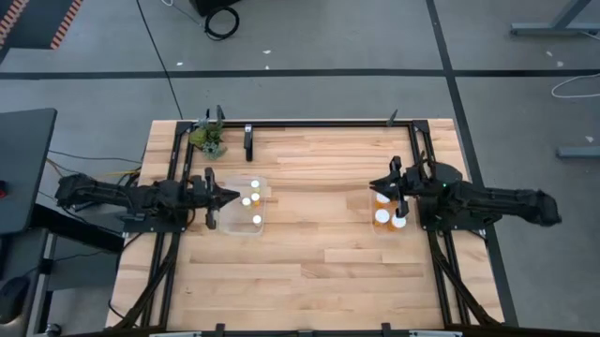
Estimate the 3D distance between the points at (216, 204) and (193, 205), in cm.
6.8
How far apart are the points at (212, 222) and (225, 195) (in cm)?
10.8
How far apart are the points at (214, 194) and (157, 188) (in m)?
0.164
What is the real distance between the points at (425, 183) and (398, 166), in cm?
9.0
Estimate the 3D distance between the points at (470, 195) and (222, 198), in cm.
70.7
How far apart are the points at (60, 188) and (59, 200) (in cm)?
3.5
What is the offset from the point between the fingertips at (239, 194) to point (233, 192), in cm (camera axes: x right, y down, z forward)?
-1.6, -0.6, -0.6
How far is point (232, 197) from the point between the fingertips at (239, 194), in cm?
2.3
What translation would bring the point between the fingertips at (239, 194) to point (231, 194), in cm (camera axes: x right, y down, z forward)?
-2.5, 0.0, 0.1
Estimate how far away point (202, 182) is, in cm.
82.5
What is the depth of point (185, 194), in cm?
85.8
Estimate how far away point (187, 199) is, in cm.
84.9
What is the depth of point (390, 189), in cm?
85.6
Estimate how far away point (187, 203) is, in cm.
84.4
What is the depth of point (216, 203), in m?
0.850
